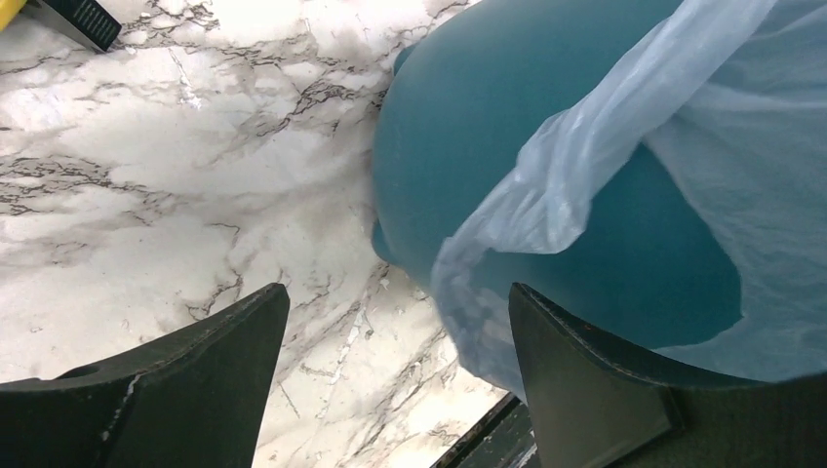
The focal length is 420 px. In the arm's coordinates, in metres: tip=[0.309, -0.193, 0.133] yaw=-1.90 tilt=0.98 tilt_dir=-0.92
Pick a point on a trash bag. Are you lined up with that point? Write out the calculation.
Trash bag: pixel (713, 92)
Where the gripper would land if it went straight down: (269, 253)
Error right in the picture ~ 0.027 m
Error up in the picture ~ 0.059 m
Picture right, in the arm's axes = (cos(yaw), sin(yaw)) = (cos(-1.90), sin(-1.90)) = (-0.323, -0.946)
Picture up, in the arm's axes = (-sin(yaw), cos(yaw)) = (0.946, -0.323)
Move = error right * picture right + error up * picture up = 0.027 * (-0.323, -0.946) + 0.059 * (0.946, -0.323) = (0.047, -0.045) m
Target = tip + move = (0.309, -0.193) + (0.047, -0.045) = (0.356, -0.238) m
Distance to move = sqrt(0.047**2 + (-0.045)**2) = 0.065 m
Lined up (within 0.02 m)? 0.065 >= 0.02, so no
